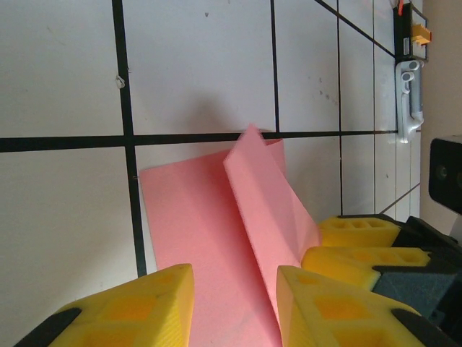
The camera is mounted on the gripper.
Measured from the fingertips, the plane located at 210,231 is 4.7 cm away.
